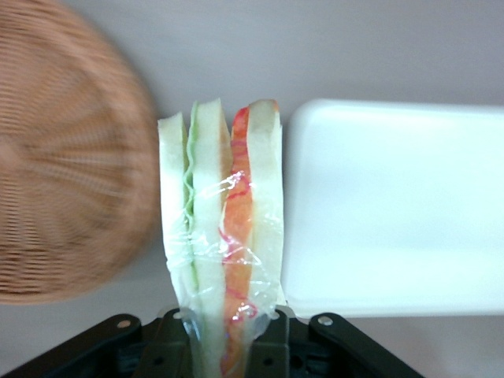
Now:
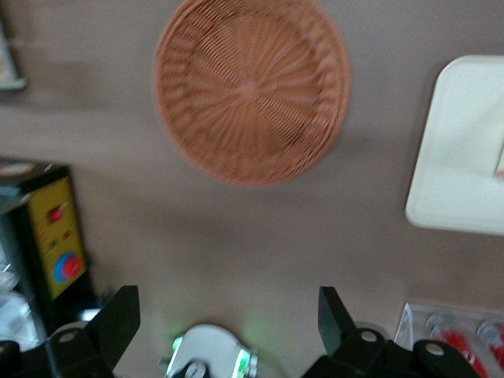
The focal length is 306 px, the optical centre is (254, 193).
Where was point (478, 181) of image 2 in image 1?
[364, 257]
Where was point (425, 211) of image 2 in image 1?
[307, 298]
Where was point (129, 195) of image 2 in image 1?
out of view
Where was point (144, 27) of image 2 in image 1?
out of view
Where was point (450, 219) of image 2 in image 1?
[337, 304]
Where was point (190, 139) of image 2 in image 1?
out of view
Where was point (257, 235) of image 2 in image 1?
hidden
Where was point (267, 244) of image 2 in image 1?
hidden
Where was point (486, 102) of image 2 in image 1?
[362, 161]
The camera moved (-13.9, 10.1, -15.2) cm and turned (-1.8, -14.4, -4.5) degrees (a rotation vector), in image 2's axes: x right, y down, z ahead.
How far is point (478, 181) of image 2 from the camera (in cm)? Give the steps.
In image 1: (364, 257)
Lens distortion: small
Corrected for the turn = (364, 257) rotated by (1.8, 14.4, 4.5) degrees = (454, 268)
Parallax in y = 268 - 181 = 87 px
Pixels from centre = 268 - 193 = 75 px
Depth = (focal length · move down - pixels from centre · move ahead) / parallax = (306 · 10.1 - 75 · (-15.2)) / 87 = (3090.6 - (-1140)) / 87 = 4230.6 / 87 = 48.6 cm
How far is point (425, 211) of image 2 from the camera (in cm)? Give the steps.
In image 1: (307, 298)
Lens distortion: small
Corrected for the turn = (307, 298) rotated by (1.8, 14.4, 4.5) degrees = (382, 302)
Parallax in y = 302 - 211 = 91 px
Pixels from centre = 302 - 193 = 109 px
Depth = (focal length · move down - pixels from centre · move ahead) / parallax = (306 · 10.1 - 109 · (-15.2)) / 91 = (3090.6 - (-1656.8)) / 91 = 4747.4 / 91 = 52.2 cm
